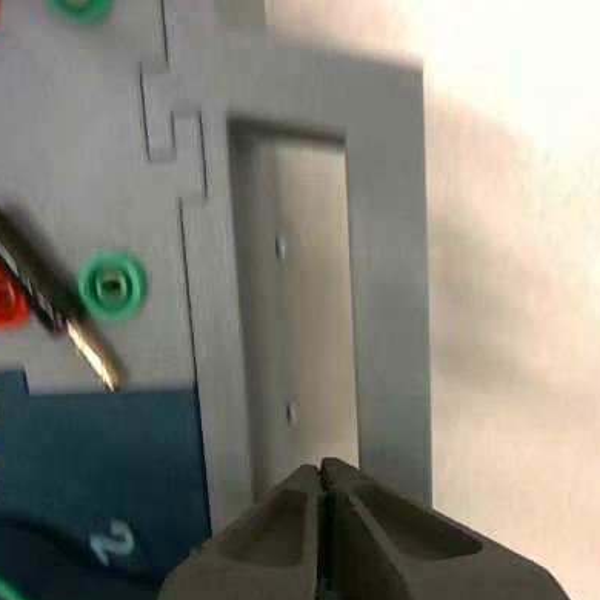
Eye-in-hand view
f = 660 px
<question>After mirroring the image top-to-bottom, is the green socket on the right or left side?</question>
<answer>left</answer>
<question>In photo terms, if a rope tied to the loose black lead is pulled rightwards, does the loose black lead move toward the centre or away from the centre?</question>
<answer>toward the centre</answer>
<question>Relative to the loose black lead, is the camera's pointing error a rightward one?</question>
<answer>yes</answer>
